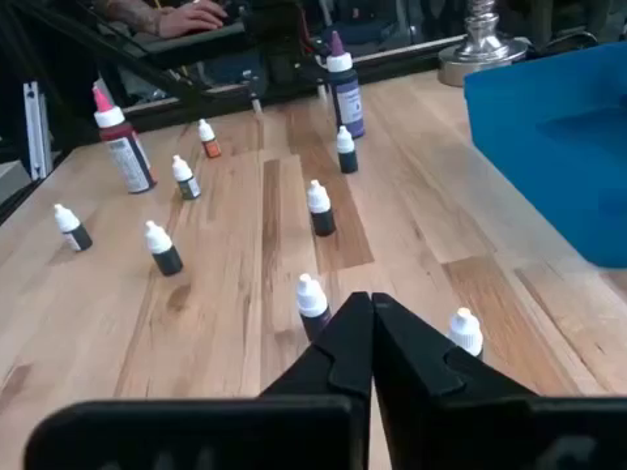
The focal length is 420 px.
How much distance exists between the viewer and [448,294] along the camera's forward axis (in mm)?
278

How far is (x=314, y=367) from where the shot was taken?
6.6 cm

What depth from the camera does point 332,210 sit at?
36.1 cm

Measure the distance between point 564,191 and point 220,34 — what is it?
1.009 m

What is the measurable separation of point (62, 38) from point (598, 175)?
2.567 ft

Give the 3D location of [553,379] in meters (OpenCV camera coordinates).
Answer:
(0.126, 0.076, 0.215)

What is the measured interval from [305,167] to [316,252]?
160mm

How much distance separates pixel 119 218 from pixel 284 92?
345 mm

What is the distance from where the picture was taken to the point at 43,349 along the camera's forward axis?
0.315m

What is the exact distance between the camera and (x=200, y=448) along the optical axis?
36 millimetres

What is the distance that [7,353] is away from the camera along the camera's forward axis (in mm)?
320

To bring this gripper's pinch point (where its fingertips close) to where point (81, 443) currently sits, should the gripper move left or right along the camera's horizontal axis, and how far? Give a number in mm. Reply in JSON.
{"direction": "left", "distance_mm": 35}

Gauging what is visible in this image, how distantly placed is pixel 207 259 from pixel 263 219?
0.066 m

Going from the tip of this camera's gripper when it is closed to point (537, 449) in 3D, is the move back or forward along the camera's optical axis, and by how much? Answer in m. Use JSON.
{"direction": "back", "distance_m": 0.073}

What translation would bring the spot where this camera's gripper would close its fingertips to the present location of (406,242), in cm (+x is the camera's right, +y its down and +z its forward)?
(5.9, -1.3, 22.3)

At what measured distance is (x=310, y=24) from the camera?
0.653 meters

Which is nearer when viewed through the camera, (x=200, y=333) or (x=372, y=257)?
(x=200, y=333)

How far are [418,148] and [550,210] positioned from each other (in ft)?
0.599

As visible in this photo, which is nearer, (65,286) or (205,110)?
(65,286)

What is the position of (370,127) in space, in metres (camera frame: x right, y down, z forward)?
(0.073, -0.137, 0.536)

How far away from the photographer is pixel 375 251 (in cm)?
33.0

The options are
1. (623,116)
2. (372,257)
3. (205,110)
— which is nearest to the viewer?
(372,257)

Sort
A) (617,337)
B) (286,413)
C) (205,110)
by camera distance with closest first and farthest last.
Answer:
(286,413), (617,337), (205,110)

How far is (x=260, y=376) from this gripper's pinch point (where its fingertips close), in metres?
0.168

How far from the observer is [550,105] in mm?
441

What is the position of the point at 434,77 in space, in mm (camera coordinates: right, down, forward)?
(188, -244, 647)

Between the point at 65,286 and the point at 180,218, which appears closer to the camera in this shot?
the point at 65,286
